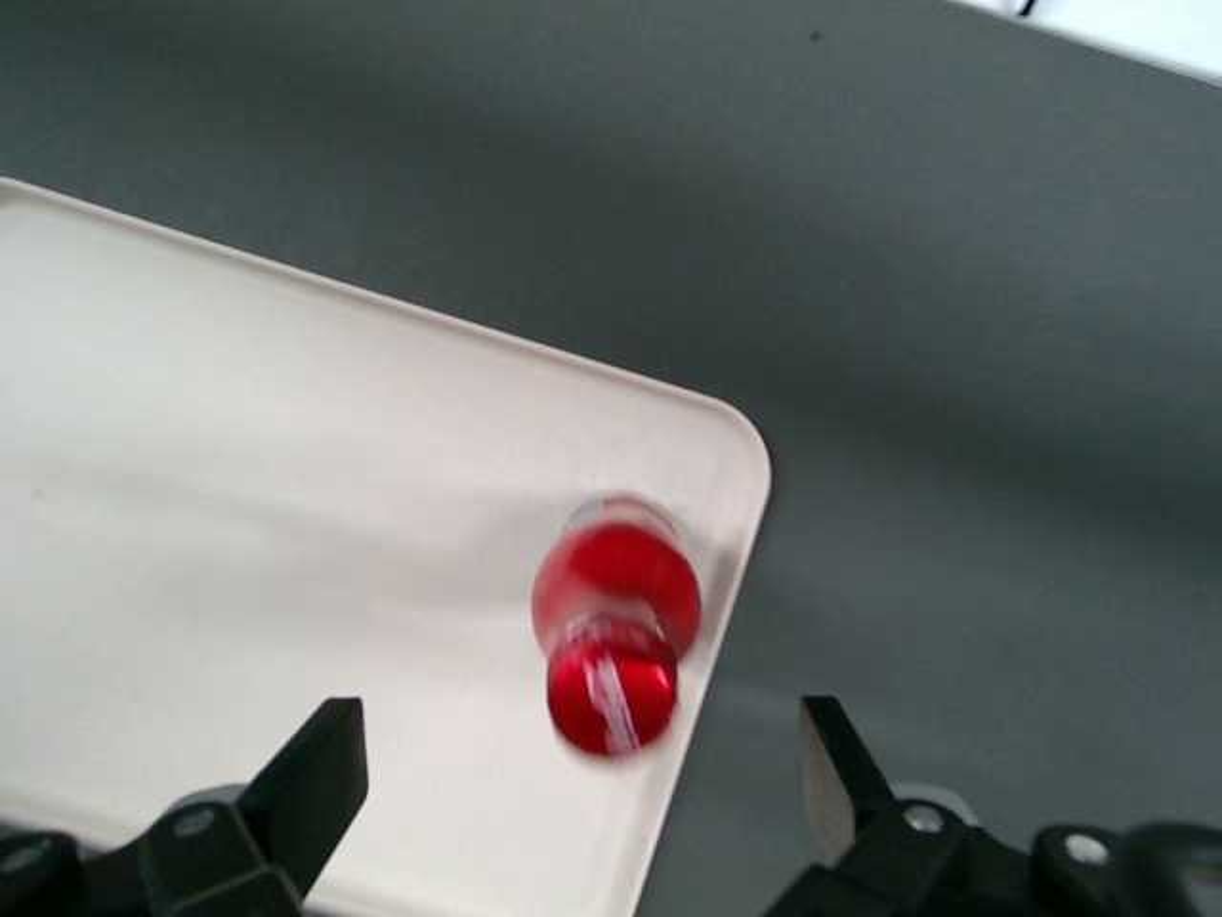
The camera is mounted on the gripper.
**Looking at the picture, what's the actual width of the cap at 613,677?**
3.0 centimeters

